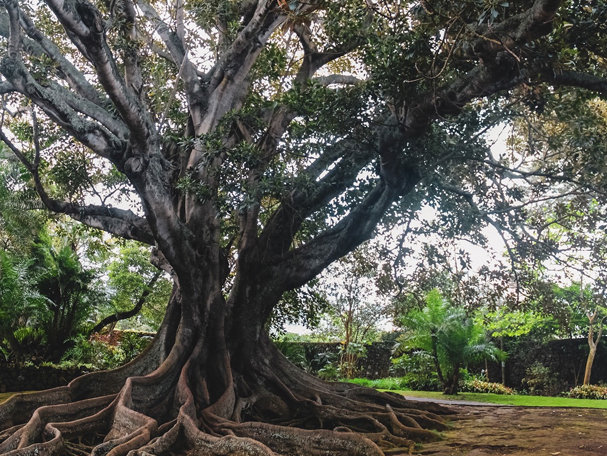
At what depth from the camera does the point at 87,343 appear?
1656 centimetres

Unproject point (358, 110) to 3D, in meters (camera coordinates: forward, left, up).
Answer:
(8.45, -0.78, 1.69)

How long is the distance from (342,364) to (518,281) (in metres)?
11.8

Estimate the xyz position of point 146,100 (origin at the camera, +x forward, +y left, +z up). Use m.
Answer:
(9.92, 2.74, 2.21)

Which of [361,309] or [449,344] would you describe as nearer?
[449,344]

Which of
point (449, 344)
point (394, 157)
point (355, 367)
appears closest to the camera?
point (394, 157)

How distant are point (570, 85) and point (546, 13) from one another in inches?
57.2

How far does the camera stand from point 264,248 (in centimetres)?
1004

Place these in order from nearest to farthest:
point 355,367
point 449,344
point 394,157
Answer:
point 394,157, point 449,344, point 355,367

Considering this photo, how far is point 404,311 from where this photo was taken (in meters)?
12.8

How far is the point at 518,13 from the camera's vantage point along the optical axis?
6.68m

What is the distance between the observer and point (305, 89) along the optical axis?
29.6ft

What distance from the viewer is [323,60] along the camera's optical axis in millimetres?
11607

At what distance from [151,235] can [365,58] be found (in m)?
4.51

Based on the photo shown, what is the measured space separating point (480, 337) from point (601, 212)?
8009mm

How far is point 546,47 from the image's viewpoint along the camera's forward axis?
6495 millimetres

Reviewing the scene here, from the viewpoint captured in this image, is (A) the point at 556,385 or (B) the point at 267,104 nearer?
(B) the point at 267,104

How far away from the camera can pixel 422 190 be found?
32.5 feet

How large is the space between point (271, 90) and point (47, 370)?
9853 millimetres

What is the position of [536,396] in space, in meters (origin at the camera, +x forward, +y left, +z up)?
(17.03, -6.73, -4.88)

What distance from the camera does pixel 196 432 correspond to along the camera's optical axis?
7.08 meters

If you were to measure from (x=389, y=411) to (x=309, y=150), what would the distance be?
176 inches
